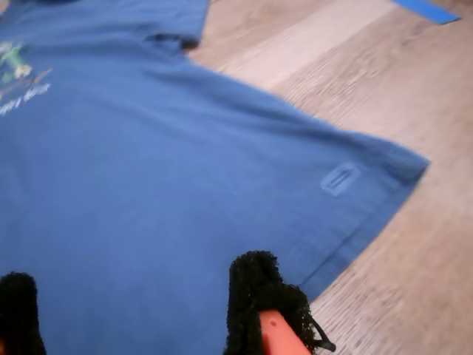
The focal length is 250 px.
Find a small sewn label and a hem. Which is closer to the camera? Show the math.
Small sewn label: at (340, 178), depth ≈ 21.9 cm
Hem: at (355, 244), depth ≈ 19.9 cm
Depths: 19.9 < 21.9
Closer: hem
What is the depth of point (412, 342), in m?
0.172
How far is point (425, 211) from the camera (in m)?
0.206
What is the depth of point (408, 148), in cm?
22.8
